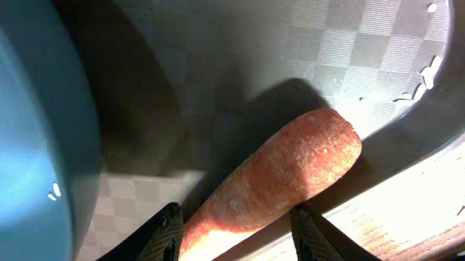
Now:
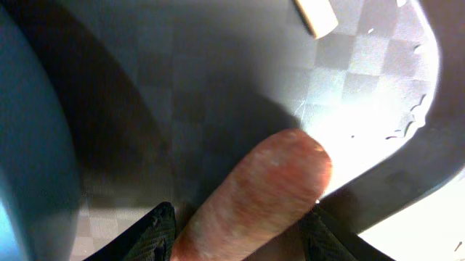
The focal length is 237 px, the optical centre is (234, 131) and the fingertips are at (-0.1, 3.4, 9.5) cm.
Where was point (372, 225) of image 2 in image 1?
[371, 187]
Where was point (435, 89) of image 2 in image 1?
[445, 50]
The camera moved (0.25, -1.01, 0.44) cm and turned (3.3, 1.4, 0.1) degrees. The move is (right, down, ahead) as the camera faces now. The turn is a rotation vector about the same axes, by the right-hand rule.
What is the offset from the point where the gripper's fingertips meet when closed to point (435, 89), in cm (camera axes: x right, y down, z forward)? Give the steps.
In image 1: (445, 50)
Lens distortion: small
Without the rotation = (445, 50) rotated by (-3.3, -1.4, -0.1) degrees = (431, 66)
Disparity in y = 66 − 89 = -23 px
Pixels from centre = 66 − 131 = -65 px
Depth = (focal length × move down − pixels from centre × move ahead) / disparity = (237 × (-1.01) − (-65) × 0.44) / (-23) = (-239.37 − (-28.6)) / (-23) = -210.77 / (-23) = 9.2 cm
Right of the camera ≈ 8.0 cm
Down from the camera ≈ -1.6 cm
Offset = (right, down, depth) − fingertips = (8.0, -1.6, 9.2) − (-0.1, 3.4, 9.5) = (8.1, -5.0, -0.3) cm
Would closing now pinch that exact spot? no
